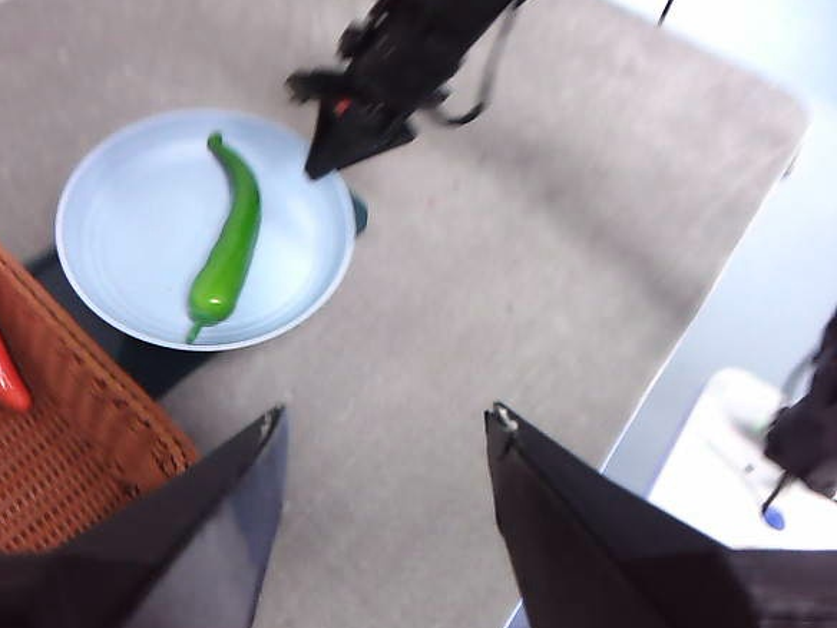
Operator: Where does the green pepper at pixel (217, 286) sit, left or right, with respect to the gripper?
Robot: left
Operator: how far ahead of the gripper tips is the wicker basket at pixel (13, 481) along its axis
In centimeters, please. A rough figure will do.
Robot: 25
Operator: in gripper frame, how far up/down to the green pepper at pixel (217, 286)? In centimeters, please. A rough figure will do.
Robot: 10 down
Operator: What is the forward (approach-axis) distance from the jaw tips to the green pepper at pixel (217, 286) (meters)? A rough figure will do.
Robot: 0.36
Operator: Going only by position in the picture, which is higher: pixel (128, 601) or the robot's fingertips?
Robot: the robot's fingertips
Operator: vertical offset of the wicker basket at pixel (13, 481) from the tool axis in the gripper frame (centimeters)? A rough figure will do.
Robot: 19 down
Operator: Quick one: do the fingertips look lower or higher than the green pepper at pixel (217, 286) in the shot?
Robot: lower
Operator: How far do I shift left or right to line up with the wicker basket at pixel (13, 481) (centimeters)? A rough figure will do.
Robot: 24 to the left
